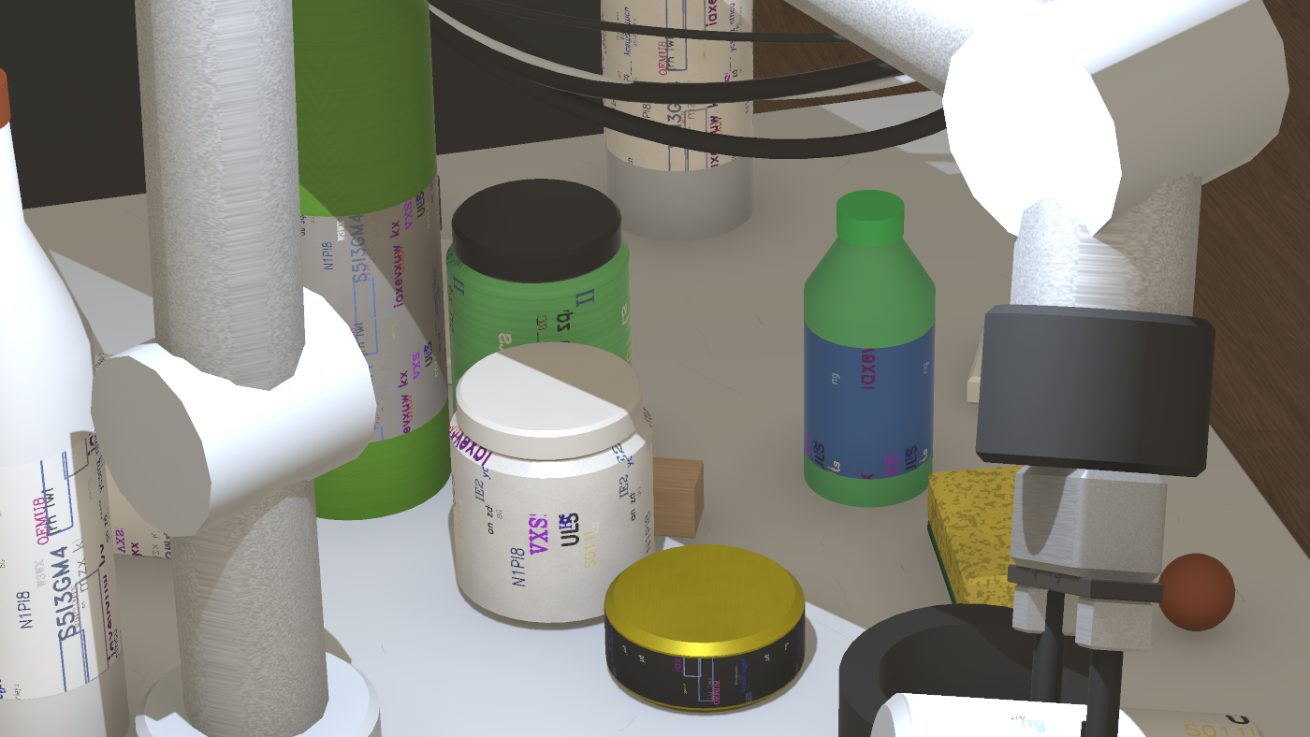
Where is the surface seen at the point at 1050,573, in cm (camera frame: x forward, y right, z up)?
(134.0, 12.7, -6.6)

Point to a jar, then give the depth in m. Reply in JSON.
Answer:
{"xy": [549, 481], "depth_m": 1.771}

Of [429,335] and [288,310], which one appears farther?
[429,335]

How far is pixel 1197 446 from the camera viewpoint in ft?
4.352

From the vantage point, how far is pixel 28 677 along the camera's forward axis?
1.697m

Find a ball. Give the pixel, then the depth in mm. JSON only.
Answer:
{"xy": [1197, 592], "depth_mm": 1781}

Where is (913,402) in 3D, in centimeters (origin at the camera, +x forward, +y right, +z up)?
(187.6, 11.6, -1.5)

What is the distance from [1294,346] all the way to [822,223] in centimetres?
130.8

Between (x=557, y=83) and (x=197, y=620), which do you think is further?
(x=557, y=83)

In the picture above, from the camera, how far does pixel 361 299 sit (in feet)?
6.032

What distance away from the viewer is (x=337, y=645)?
5.920ft

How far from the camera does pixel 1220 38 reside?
132.8cm

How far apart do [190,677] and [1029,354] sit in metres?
0.488

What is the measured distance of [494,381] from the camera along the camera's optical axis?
5.913ft

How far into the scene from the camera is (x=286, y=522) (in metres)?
1.636

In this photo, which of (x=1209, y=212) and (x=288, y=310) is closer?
(x=288, y=310)

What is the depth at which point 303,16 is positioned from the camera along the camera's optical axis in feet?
5.834

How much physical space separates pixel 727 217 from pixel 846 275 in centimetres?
27.9

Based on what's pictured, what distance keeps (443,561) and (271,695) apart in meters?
0.206
